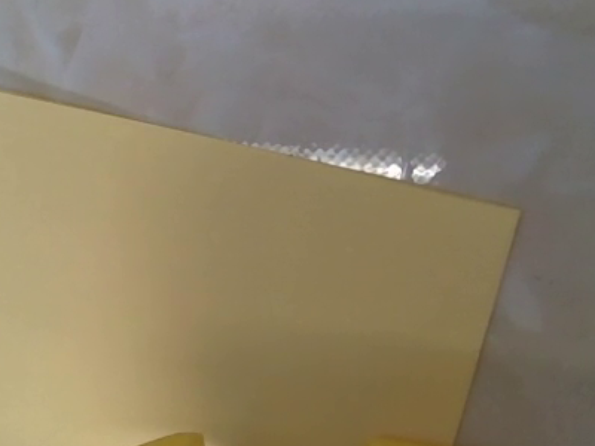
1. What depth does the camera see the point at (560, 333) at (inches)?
3.0
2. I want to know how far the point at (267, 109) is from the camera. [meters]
0.086
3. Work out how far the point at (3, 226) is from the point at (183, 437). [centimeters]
5.3
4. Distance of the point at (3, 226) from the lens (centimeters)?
10.6
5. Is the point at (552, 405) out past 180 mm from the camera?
No.
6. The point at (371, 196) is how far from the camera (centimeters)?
8.2
